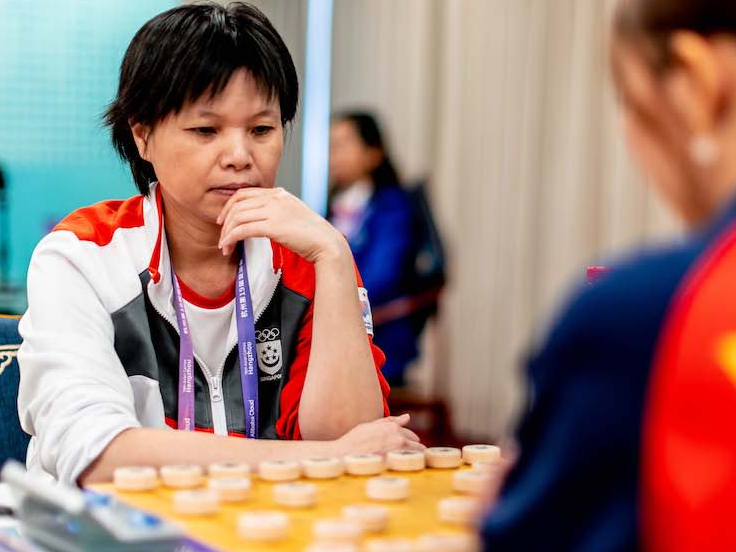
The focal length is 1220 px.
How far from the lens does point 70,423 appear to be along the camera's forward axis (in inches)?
56.3

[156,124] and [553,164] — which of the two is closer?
[156,124]

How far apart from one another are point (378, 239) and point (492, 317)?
3.49ft

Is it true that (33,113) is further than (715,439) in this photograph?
Yes

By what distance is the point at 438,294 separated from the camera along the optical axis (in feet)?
15.7

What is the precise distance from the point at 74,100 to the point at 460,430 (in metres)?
2.49

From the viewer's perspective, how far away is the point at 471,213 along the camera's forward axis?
20.1 ft

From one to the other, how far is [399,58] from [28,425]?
520 cm

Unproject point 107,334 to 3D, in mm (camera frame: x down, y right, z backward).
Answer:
(77, -341, -1605)

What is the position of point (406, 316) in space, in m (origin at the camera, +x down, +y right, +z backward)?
(0.16, 0.15, -4.80)

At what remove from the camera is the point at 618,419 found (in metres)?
0.62

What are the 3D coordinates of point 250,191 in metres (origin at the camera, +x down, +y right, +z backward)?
(-0.12, -0.16, -1.70)

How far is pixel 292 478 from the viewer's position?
3.81ft

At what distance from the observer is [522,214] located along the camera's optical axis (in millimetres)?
5737

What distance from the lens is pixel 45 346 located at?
5.05 ft

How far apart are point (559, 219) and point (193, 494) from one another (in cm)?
466

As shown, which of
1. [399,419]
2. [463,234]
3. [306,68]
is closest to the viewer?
[399,419]

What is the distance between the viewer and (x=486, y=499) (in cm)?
72

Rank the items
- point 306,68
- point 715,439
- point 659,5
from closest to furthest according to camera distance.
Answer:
1. point 715,439
2. point 659,5
3. point 306,68

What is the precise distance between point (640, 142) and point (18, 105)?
5.22 metres

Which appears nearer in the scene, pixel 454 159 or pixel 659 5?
pixel 659 5

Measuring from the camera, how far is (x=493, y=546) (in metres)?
0.66

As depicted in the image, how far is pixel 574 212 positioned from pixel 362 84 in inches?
77.2
